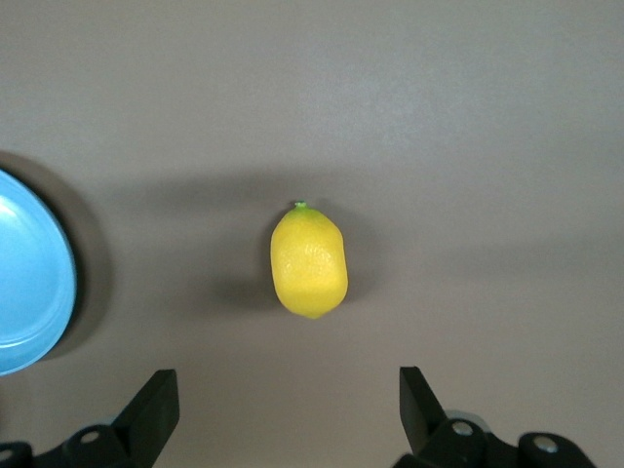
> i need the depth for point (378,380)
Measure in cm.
About 35.9 centimeters.
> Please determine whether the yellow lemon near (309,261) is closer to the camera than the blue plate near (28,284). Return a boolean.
true
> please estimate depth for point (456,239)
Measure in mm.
Estimated at 326 millimeters.
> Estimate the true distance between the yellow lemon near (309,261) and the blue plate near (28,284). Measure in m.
roughly 0.261 meters
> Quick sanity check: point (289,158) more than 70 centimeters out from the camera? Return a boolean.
false
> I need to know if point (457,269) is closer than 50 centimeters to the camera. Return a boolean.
true
